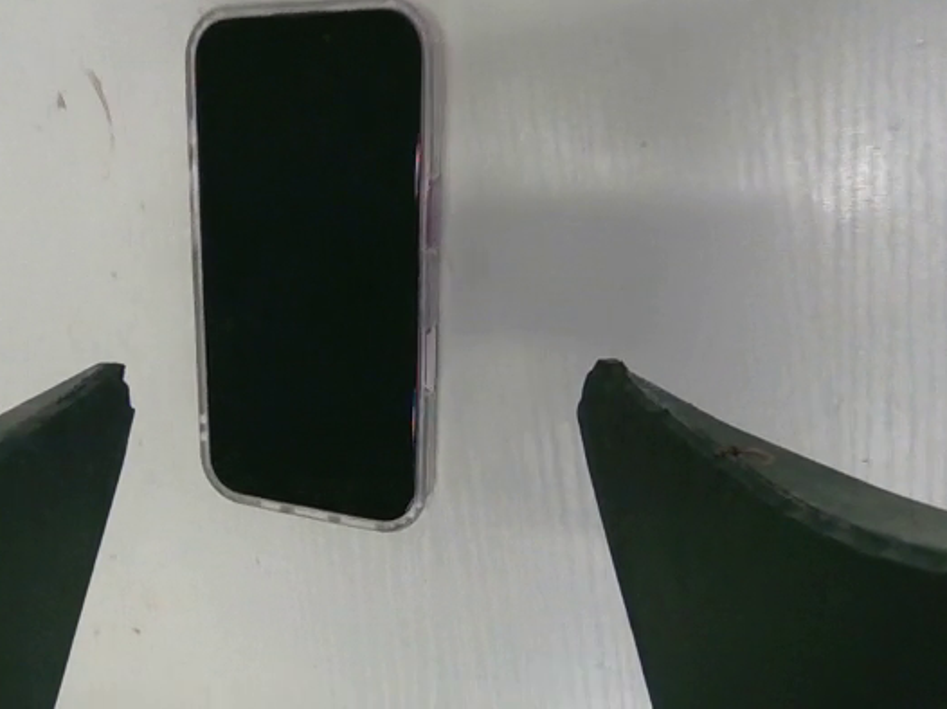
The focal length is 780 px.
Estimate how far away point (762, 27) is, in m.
0.185
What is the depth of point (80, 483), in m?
0.124
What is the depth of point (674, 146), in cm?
19.7
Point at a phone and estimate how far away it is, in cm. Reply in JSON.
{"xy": [312, 89], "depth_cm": 22.1}
